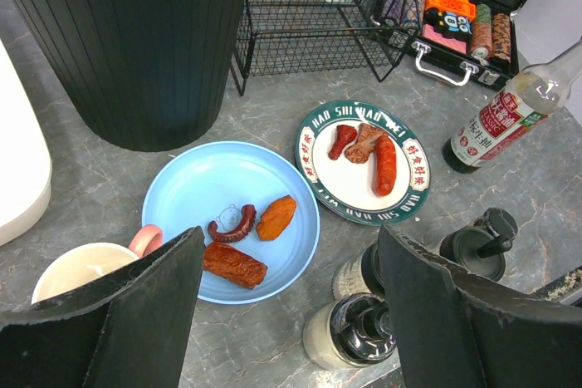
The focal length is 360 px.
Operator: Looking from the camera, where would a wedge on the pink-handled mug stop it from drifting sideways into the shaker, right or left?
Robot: right
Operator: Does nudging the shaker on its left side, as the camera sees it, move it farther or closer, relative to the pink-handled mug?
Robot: farther
